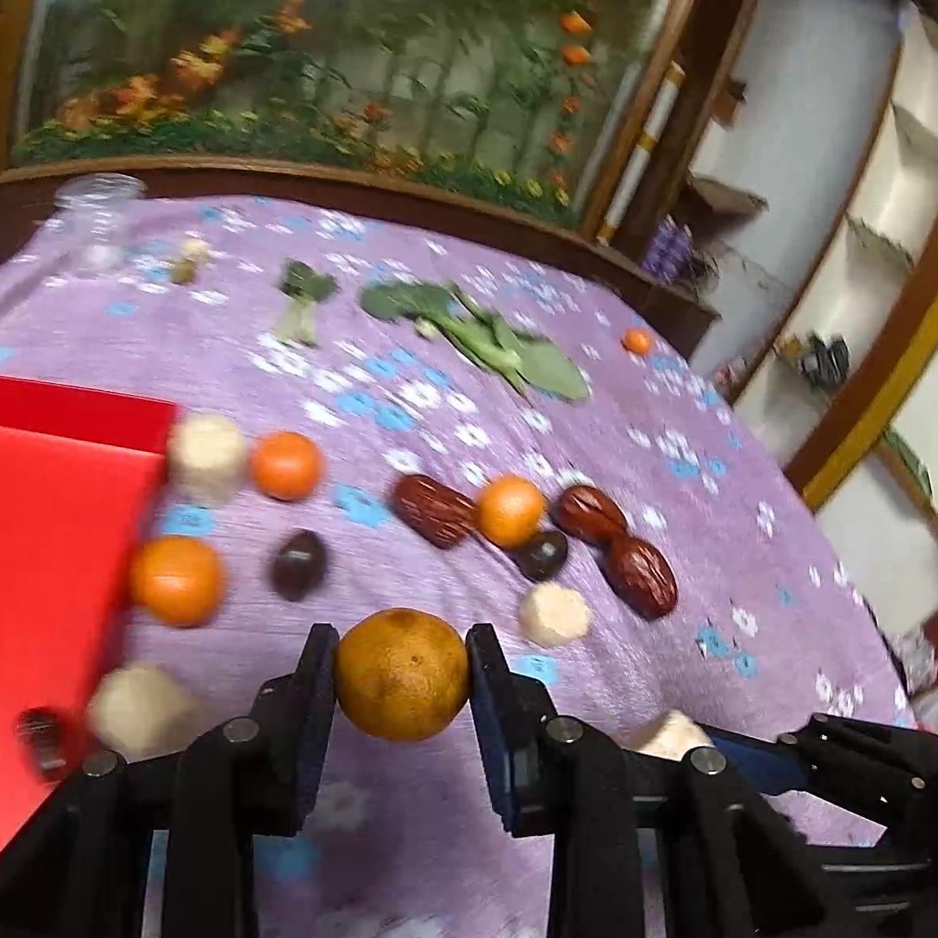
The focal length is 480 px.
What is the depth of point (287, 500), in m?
0.222
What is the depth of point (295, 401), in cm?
27.3
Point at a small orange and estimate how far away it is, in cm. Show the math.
Location: (288, 462)
Endpoints: (251, 466), (323, 466)
Apparent size = 323 - 251 = 72 px
Physical size ~ 3.3 cm
Distance = focal length * physical size / apparent size = 480 * 3.3 / 72 = 22.0 cm
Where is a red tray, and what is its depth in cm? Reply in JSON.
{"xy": [19, 533], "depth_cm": 15.9}
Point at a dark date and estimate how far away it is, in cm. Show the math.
Location: (436, 512)
Endpoints: (393, 490), (471, 532)
Apparent size = sqrt((471 - 393)**2 + (532 - 490)**2) = 89 px
Physical size ~ 4.1 cm
Distance = focal length * physical size / apparent size = 480 * 4.1 / 89 = 22.1 cm
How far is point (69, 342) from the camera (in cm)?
26.1
